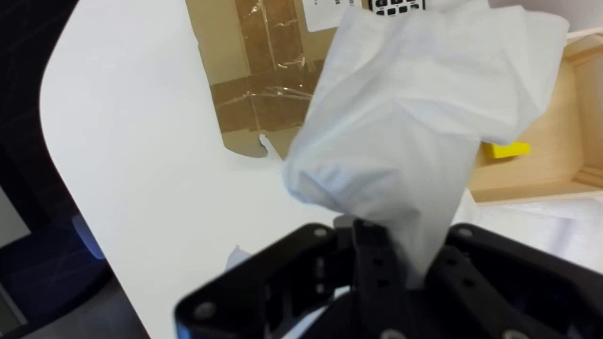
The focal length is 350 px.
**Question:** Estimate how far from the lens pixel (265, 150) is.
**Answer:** 36.3 cm

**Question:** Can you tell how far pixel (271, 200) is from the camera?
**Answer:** 43.5 cm

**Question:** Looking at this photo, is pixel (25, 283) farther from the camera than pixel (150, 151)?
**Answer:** yep

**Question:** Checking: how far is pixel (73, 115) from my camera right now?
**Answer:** 45.5 cm

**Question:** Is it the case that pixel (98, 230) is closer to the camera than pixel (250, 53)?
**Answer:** nope

